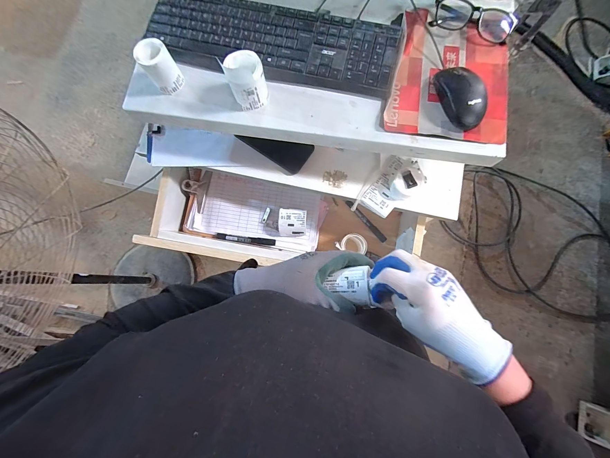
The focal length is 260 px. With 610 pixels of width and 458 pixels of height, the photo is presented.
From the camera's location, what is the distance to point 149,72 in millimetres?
400

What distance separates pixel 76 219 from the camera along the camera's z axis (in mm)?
764

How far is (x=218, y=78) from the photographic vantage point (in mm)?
441

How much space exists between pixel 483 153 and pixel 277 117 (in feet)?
1.095

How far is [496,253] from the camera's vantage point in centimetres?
146.5

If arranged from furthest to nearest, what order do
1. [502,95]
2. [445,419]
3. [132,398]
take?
[502,95] > [445,419] > [132,398]

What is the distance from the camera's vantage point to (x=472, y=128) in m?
0.417

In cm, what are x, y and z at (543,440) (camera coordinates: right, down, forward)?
(22.1, 19.6, 24.5)

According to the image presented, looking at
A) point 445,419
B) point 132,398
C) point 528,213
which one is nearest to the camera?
point 132,398

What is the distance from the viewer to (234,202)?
648 millimetres

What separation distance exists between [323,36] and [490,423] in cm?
53.3

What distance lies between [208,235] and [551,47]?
242.7cm

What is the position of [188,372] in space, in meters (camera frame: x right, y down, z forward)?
(-0.081, 0.100, 0.185)

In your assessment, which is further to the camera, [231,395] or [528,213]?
[528,213]

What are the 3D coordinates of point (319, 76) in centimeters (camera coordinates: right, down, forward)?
(2.3, -24.8, 43.0)

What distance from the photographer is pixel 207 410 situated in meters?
0.174

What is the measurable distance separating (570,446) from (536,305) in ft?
4.998

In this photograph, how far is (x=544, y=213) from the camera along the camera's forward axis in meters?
1.486

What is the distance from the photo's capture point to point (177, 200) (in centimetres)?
62.9

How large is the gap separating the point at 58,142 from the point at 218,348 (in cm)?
197.7

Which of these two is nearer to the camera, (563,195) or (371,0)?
(371,0)

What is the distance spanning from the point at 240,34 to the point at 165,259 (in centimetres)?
124.0

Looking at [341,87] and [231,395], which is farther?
[341,87]
